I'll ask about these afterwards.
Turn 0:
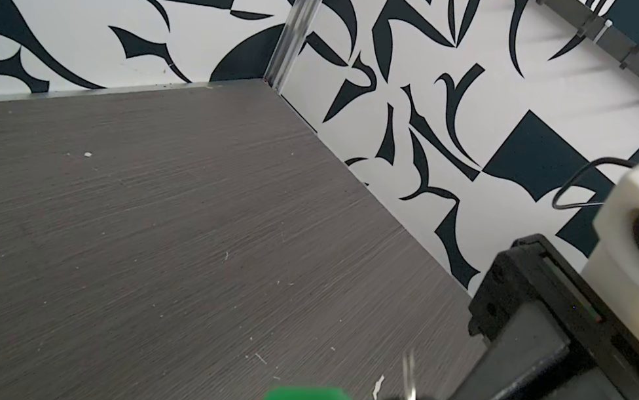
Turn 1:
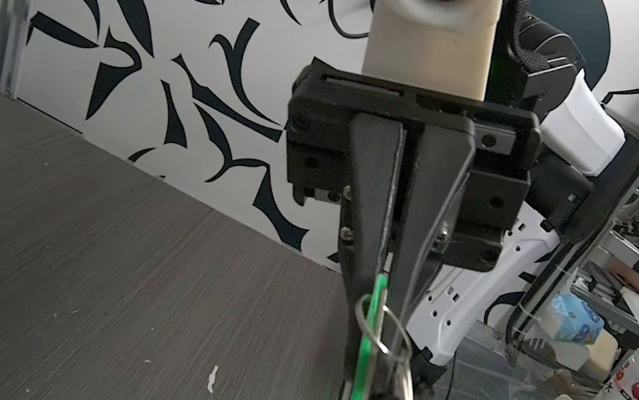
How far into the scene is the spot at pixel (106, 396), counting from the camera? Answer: 0.503m
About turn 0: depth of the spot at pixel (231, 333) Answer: 0.533m
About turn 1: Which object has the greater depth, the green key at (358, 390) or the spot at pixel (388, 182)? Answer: the spot at pixel (388, 182)
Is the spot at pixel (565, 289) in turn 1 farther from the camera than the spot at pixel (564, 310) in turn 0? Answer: yes
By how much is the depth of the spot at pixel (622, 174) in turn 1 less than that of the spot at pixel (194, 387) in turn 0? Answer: 0.075m
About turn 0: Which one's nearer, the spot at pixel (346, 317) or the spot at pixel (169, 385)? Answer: the spot at pixel (169, 385)
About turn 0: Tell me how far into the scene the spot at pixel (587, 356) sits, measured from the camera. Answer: 0.133m
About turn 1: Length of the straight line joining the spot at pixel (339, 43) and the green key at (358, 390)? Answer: 0.660m
